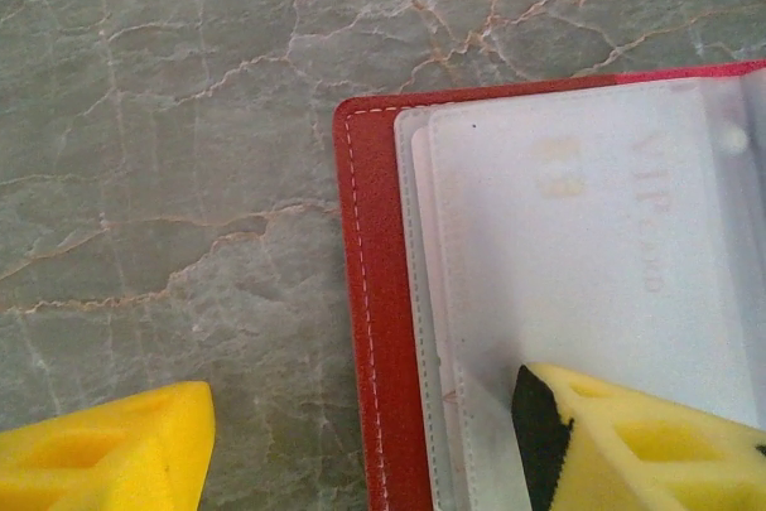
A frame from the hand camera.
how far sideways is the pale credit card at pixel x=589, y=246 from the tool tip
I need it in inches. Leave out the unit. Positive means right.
+1.7

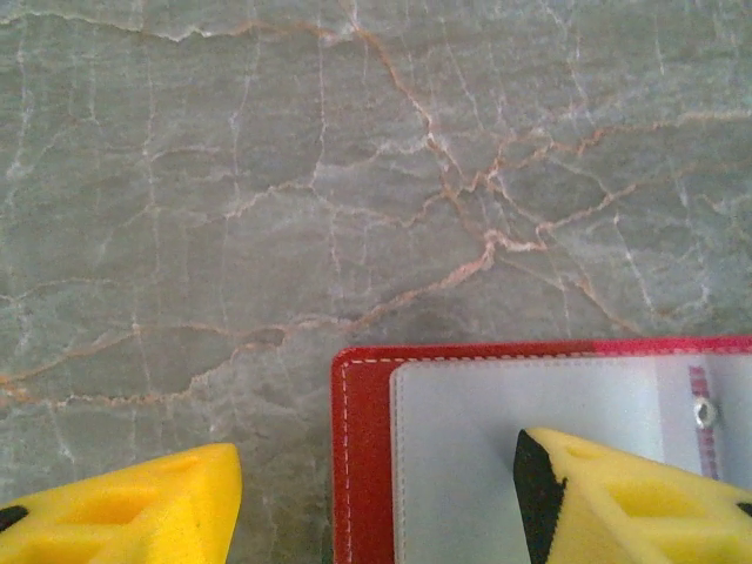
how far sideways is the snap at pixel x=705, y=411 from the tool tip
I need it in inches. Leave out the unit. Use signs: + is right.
+2.8

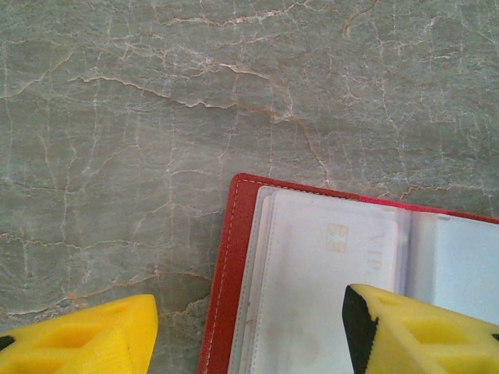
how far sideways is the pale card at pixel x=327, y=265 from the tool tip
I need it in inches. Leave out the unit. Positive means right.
+1.3

